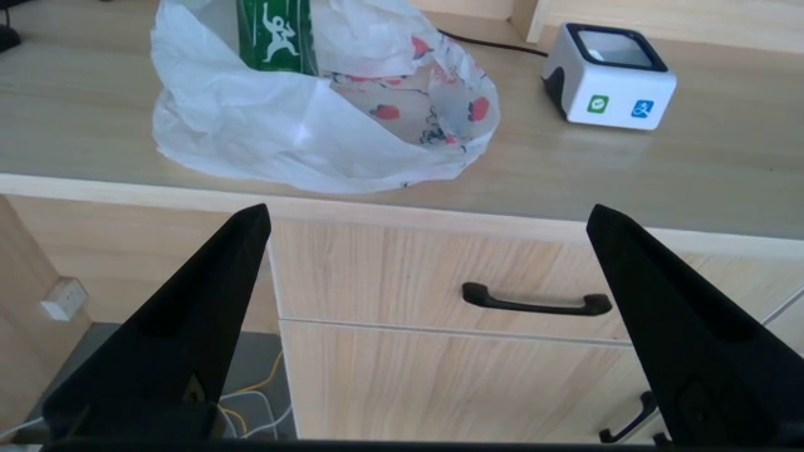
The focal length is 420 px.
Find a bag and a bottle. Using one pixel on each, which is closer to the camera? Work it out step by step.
Bag: at (324, 150), depth ≈ 23.7 cm
Bottle: at (274, 23), depth ≈ 32.0 cm
Comparison: 23.7 < 32.0
Answer: bag
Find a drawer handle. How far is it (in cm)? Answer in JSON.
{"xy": [596, 306], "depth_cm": 34.7}
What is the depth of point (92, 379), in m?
0.067
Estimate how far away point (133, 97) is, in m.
0.361
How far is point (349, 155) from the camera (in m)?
0.238
